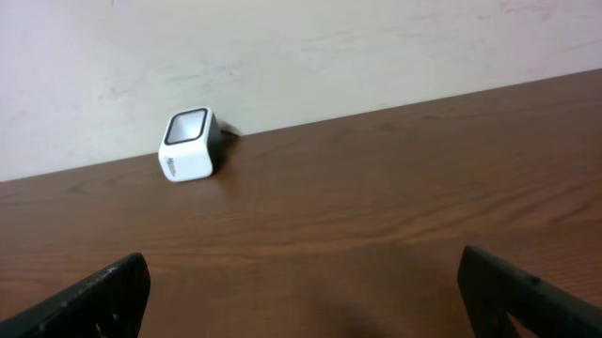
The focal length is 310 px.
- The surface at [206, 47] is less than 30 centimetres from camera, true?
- No.
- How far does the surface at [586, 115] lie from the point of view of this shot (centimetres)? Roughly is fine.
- About 41 centimetres.
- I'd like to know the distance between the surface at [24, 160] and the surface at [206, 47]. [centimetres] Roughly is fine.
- About 53 centimetres.
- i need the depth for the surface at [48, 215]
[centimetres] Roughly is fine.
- About 52 centimetres.
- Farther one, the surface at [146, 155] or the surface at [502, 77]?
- The surface at [146, 155].
